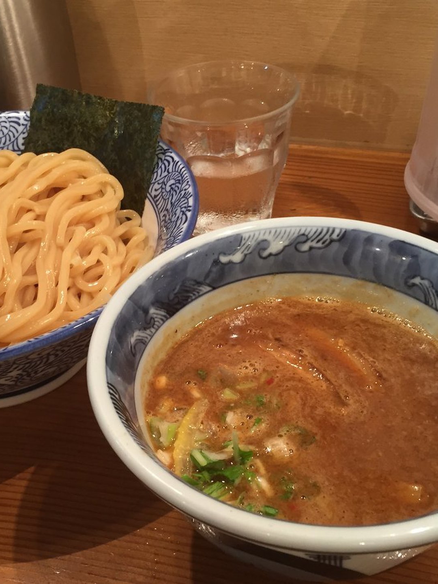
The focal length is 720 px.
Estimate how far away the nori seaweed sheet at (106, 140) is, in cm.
44.5
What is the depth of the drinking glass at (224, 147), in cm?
46.6
